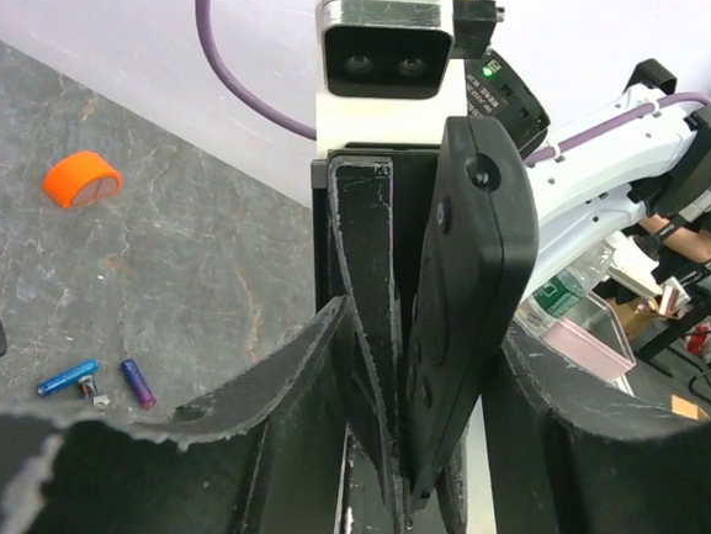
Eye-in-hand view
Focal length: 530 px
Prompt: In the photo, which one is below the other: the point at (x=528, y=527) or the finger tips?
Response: In the photo, the point at (x=528, y=527) is below the finger tips.

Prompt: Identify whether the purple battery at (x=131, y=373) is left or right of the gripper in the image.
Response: Looks like left.

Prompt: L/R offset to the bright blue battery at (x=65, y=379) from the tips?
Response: 0.259m to the left or so.

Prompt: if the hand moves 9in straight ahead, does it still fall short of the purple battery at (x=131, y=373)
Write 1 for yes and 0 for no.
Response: 0

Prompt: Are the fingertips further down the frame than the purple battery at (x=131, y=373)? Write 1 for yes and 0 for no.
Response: 0.

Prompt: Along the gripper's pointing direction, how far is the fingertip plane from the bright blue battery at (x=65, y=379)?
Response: Estimated 0.089m.

